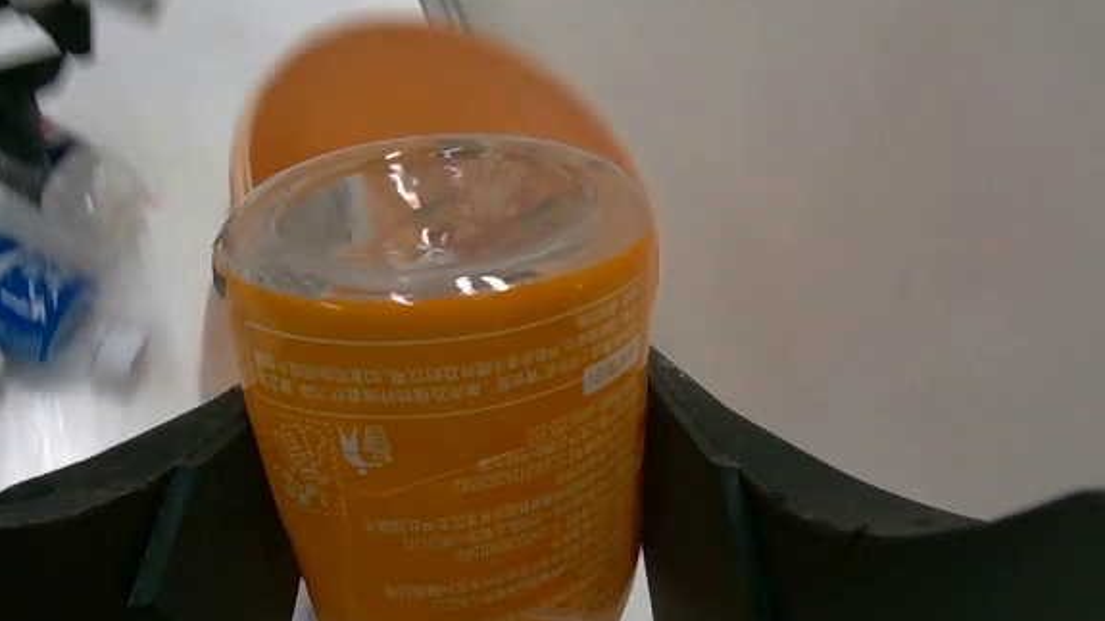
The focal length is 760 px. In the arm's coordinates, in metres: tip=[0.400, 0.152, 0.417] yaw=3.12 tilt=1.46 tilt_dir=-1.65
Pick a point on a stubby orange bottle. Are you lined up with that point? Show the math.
Stubby orange bottle: pixel (441, 297)
Where the gripper would land, going straight down: (184, 619)
Offset right in the picture ≈ -0.030 m, ignoring height (the point only appears right of the landing spot because of the viewpoint)
Offset up in the picture ≈ -0.022 m, ignoring height (the point only appears above the landing spot because of the viewpoint)
Picture right, in the arm's axes = (cos(yaw), sin(yaw)) = (cos(3.12), sin(3.12)) = (-1.000, 0.022)
Picture up, in the arm's axes = (-sin(yaw), cos(yaw)) = (-0.022, -1.000)
Move = offset right * picture right + offset up * picture up = -0.030 * (-1.000, 0.022) + (-0.022) * (-0.022, -1.000) = (0.030, 0.021) m
Goal = tip + move = (0.400, 0.152) + (0.030, 0.021) = (0.430, 0.173) m
Distance to move = sqrt(0.030^2 + 0.021^2) = 0.037 m
Lined up (within 0.02 m)? 0.037 >= 0.02, so no
